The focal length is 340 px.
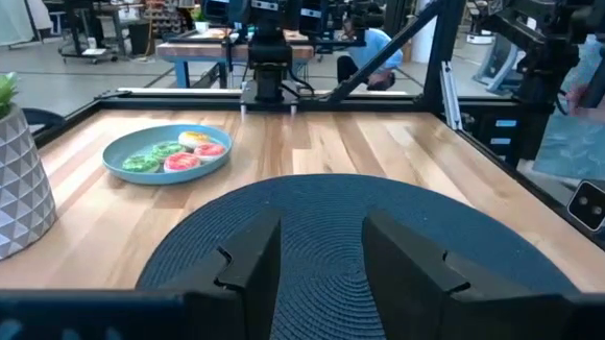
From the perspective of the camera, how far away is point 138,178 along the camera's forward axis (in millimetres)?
437

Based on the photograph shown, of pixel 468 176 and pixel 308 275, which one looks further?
pixel 468 176

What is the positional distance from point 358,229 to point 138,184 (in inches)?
11.64

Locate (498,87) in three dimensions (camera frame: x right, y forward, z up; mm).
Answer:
(1550, 2681, 658)

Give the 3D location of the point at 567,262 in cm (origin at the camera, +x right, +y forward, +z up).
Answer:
(26.0, 33.3, -9.1)

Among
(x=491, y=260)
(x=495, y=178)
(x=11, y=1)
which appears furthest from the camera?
(x=11, y=1)

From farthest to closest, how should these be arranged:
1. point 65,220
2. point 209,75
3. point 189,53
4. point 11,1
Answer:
point 11,1 > point 209,75 > point 189,53 > point 65,220

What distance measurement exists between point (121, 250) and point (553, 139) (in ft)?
8.57

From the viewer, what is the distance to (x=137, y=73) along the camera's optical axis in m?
4.21

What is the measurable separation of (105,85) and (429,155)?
4.10 m

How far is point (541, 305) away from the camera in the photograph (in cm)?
4.1

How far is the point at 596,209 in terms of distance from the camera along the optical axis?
14.45 inches

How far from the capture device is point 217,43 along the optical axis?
1853mm

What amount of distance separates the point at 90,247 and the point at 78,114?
437 millimetres

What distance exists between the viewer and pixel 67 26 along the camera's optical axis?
466.7cm

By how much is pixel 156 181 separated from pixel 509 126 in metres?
0.78

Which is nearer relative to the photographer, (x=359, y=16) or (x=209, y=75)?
(x=359, y=16)

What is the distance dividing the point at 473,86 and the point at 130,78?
12.230 feet

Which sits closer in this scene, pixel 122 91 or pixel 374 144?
pixel 374 144

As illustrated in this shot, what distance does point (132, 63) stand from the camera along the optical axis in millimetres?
4766

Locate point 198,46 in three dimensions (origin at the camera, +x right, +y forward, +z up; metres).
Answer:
(-0.558, 1.789, 0.663)

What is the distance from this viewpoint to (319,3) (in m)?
0.52

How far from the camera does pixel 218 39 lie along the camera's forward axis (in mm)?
1901
